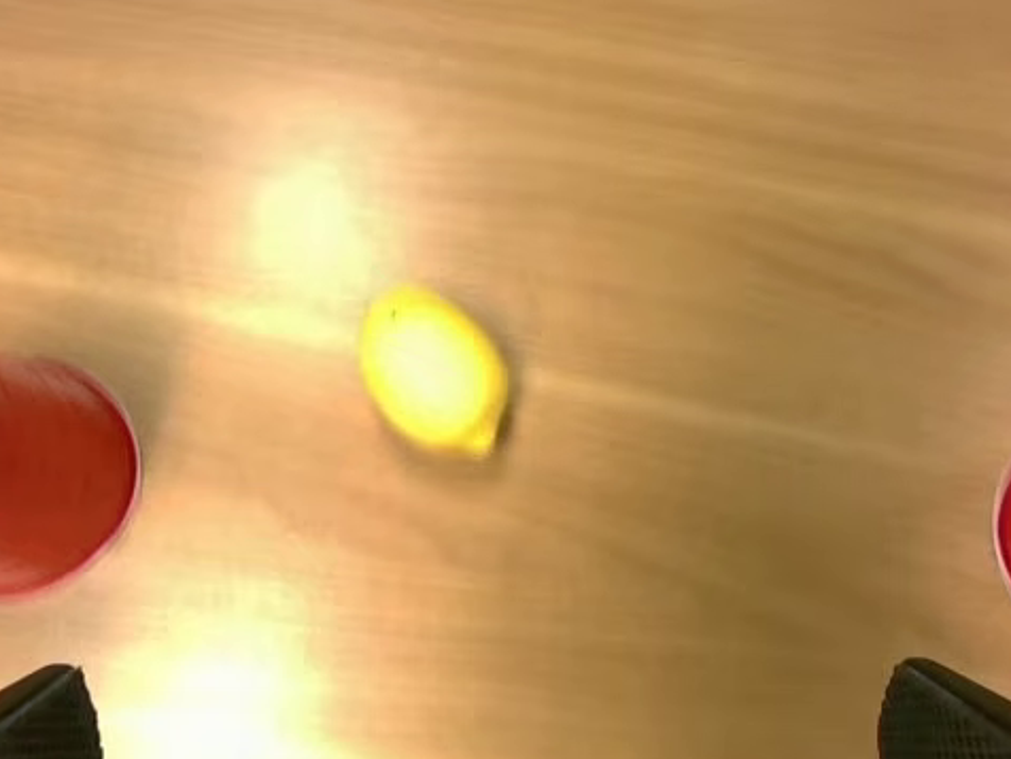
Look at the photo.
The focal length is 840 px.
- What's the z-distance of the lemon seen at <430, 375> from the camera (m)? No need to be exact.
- about 0.30 m
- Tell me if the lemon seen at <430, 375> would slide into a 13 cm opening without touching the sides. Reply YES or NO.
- YES
